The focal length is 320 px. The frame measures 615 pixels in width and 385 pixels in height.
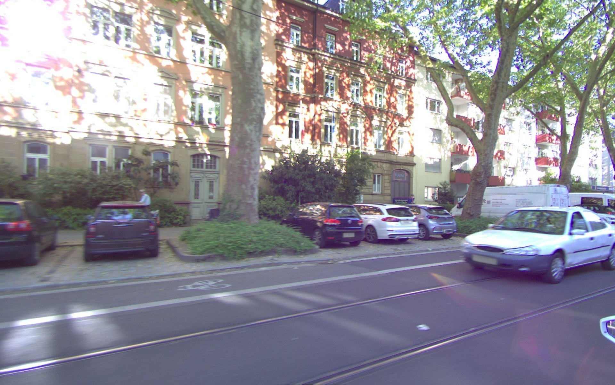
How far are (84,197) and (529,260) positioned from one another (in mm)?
16629

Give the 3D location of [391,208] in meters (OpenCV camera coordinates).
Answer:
(3.05, 0.50, 11.79)

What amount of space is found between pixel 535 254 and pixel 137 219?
887 centimetres

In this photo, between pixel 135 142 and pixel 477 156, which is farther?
pixel 135 142

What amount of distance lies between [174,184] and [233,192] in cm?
1042

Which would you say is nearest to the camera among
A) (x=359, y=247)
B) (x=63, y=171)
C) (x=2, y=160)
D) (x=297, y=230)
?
(x=297, y=230)

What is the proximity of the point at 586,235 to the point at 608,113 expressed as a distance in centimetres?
3395

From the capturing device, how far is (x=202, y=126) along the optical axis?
19257mm

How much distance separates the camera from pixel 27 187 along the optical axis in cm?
1492

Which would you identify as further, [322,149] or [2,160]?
[322,149]

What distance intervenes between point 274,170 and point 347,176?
15.6 ft

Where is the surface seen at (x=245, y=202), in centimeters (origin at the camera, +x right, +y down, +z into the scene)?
(-197, 24, 969)

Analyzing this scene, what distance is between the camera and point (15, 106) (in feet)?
50.5

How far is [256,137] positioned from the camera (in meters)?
9.56

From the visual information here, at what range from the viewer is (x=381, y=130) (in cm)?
2724

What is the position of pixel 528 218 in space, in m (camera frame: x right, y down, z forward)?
(5.76, 0.58, 8.32)

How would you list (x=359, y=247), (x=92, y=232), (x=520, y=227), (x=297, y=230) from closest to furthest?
(x=520, y=227) < (x=92, y=232) < (x=297, y=230) < (x=359, y=247)

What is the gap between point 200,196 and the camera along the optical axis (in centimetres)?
1942

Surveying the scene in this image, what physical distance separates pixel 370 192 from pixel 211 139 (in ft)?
44.7

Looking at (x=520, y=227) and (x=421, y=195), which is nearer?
(x=520, y=227)

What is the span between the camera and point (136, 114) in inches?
683

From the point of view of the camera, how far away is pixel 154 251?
8.33m

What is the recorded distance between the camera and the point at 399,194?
28880mm
